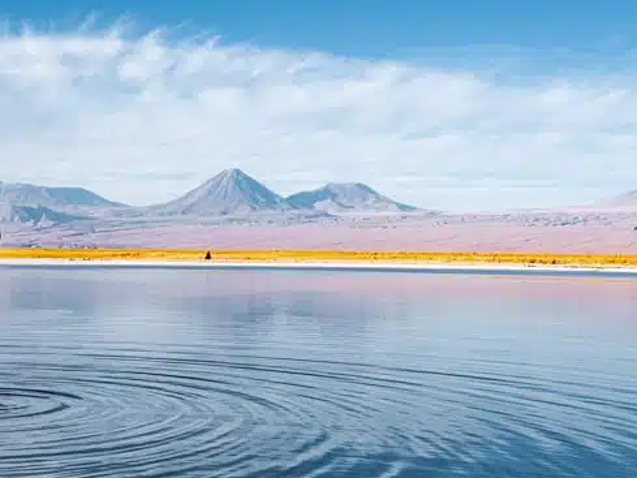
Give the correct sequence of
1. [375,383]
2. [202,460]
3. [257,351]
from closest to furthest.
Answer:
1. [202,460]
2. [375,383]
3. [257,351]

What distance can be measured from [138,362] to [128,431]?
21.1 ft

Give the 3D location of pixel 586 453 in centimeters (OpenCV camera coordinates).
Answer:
(283, 230, 1162)

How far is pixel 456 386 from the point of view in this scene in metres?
16.3

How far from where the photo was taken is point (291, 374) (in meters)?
17.1

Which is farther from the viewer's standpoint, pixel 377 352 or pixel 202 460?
pixel 377 352

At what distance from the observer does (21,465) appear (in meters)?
9.64

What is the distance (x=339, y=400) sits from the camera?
14589mm

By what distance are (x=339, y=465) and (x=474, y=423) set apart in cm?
323

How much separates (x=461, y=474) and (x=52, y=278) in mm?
48127

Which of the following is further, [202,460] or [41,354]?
[41,354]

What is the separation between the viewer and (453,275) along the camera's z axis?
2605 inches

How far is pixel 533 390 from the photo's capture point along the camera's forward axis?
1610 centimetres

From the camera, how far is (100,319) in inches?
1069

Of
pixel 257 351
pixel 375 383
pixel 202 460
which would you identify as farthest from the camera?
pixel 257 351

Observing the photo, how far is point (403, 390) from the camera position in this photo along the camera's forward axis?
1573 cm

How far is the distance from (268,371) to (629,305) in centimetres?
2344

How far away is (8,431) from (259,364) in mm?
7412

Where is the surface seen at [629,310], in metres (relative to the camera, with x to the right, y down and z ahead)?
(9.70, 2.33, 34.98)

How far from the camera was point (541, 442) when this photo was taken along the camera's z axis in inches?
479

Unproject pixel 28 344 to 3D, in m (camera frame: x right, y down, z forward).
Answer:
(-5.74, 2.08, 20.57)

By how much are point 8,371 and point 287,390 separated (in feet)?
14.9
